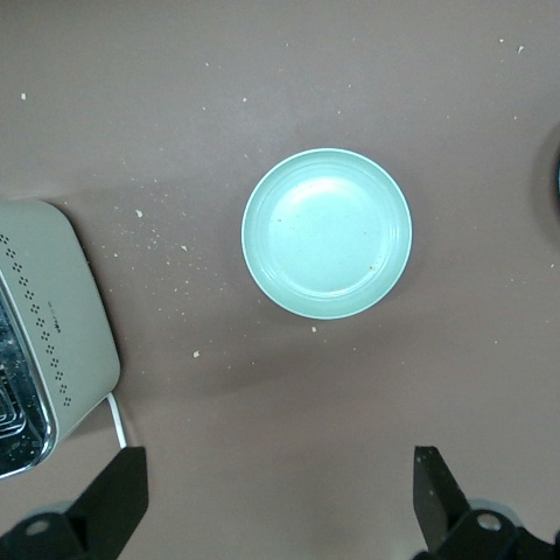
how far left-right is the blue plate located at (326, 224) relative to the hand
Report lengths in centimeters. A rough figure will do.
My estimate is 3 centimeters right.
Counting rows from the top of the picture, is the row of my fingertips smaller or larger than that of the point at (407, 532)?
The row number is smaller for the fingertips.
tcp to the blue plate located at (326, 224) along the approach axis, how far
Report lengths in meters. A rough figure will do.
0.39 meters more.
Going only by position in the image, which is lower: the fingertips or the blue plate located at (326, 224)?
The fingertips are lower in the image.
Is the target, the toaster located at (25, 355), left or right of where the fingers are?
Looks like left.
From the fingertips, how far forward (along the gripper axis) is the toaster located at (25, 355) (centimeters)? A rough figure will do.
About 21 centimeters along the axis.
